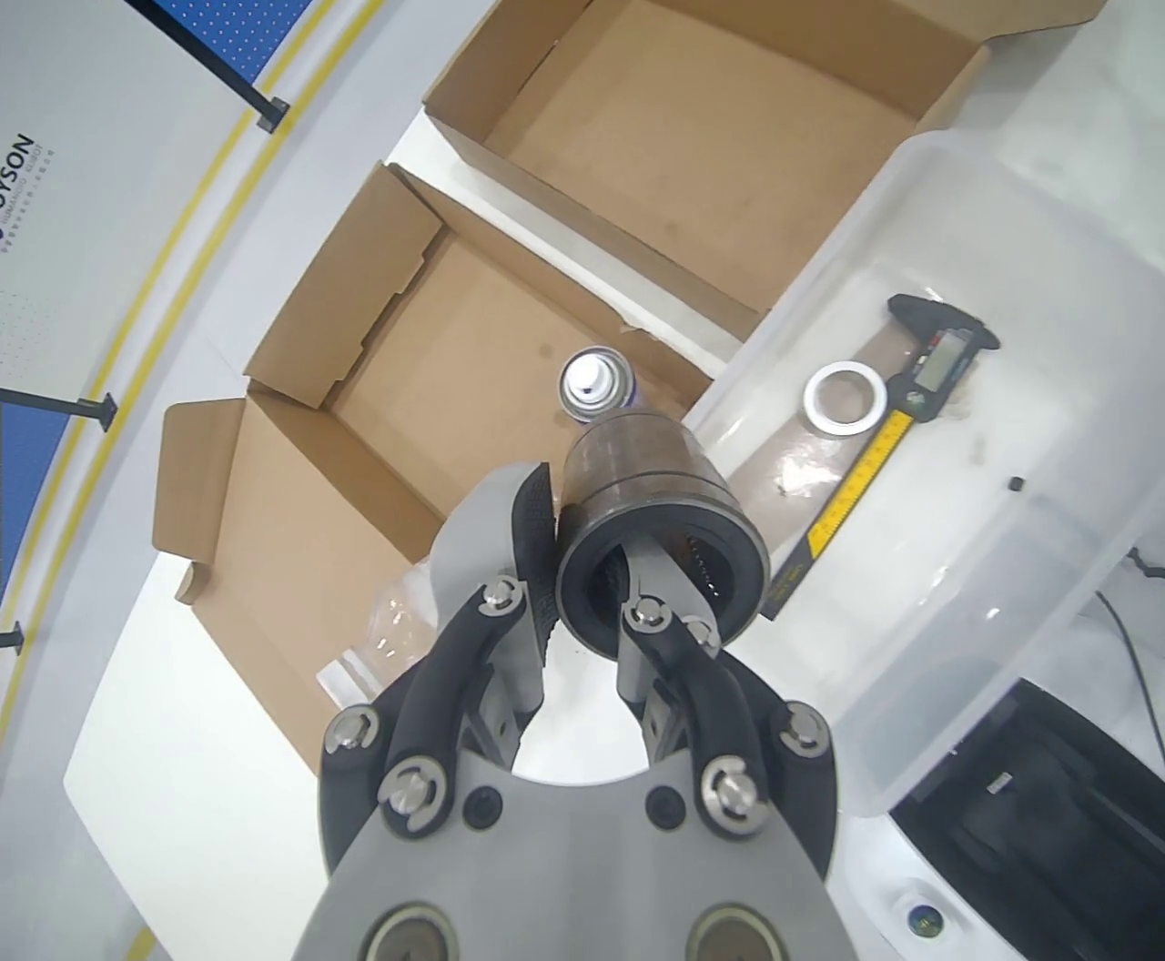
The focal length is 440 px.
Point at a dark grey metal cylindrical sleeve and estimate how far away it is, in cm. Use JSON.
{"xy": [652, 511], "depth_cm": 11.0}
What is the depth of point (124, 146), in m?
1.37
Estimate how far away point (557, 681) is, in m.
0.34
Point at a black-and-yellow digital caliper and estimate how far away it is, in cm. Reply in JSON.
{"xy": [874, 463], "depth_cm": 27.7}
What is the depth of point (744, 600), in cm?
12.2
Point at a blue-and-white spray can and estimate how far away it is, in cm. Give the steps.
Location: (594, 377)
Edges: (558, 398), (630, 367)
Span in the image = sqrt((630 - 558)**2 + (398 - 367)**2) = 78 px
Real span ~ 4.3 cm
Depth = focal length * real span / span in the image = 440 * 4.3 / 78 = 24.3 cm
